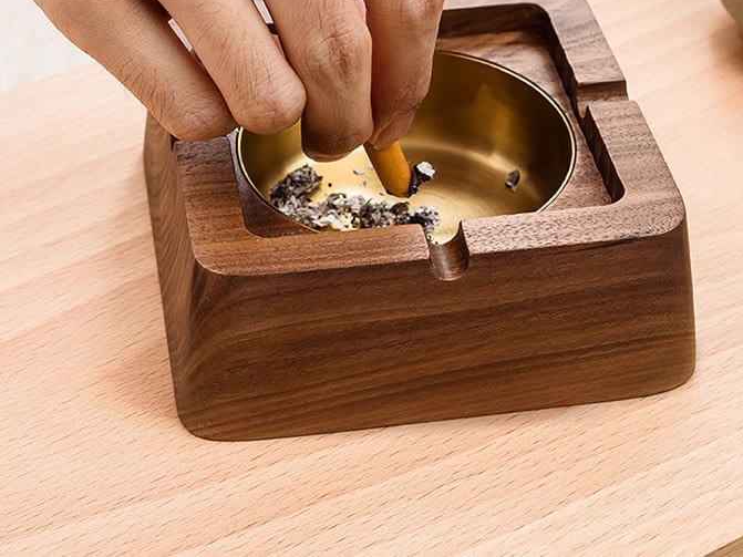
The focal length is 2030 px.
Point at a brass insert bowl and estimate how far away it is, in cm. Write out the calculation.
Location: (453, 142)
Edges: (240, 165), (573, 135)
Size in pixels = sqrt((573 - 240)^2 + (165 - 135)^2) = 334 px
Physical size: about 8.2 cm
Depth = focal length * physical size / size in pixels = 2030 * 8.2 / 334 = 49.8 cm
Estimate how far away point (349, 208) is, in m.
0.476
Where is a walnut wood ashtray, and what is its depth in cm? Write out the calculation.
Location: (424, 295)
Edges: (167, 339), (677, 188)
Size in pixels = sqrt((677 - 167)^2 + (339 - 188)^2) = 532 px
Physical size: about 11.4 cm
Depth = focal length * physical size / size in pixels = 2030 * 11.4 / 532 = 43.5 cm
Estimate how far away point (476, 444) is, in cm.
44.1
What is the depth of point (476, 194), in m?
0.496
